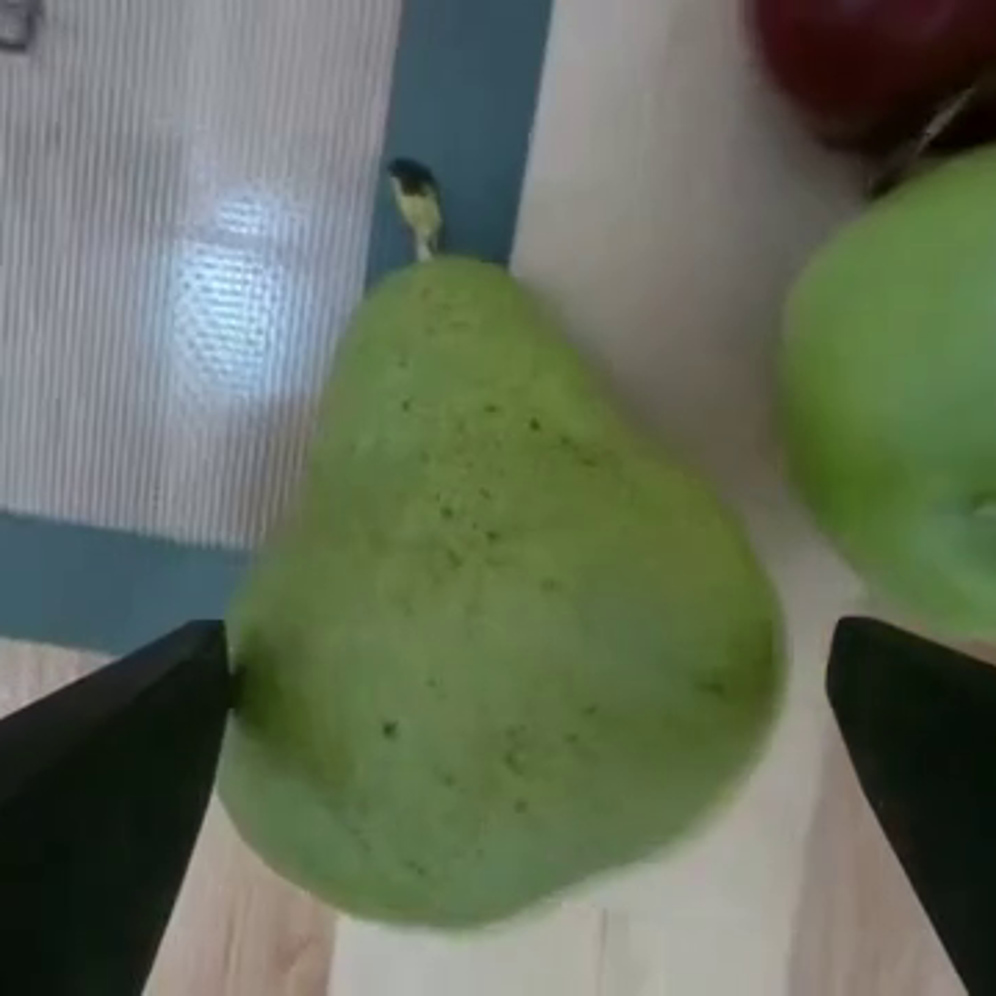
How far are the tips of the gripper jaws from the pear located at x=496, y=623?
1.9 cm

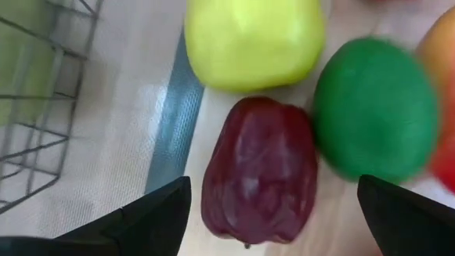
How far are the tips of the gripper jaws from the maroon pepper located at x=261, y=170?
1.8 cm

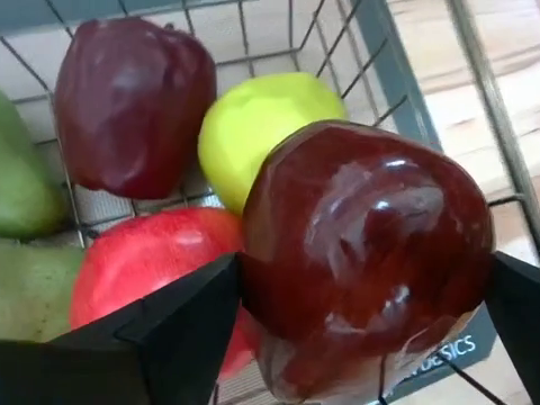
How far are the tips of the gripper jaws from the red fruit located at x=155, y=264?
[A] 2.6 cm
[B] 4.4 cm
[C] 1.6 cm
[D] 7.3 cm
D

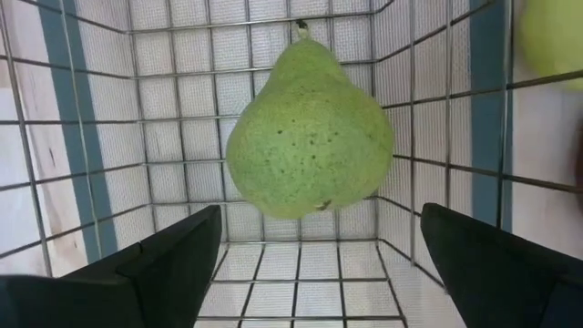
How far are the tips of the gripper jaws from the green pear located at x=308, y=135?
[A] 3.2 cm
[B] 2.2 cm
A

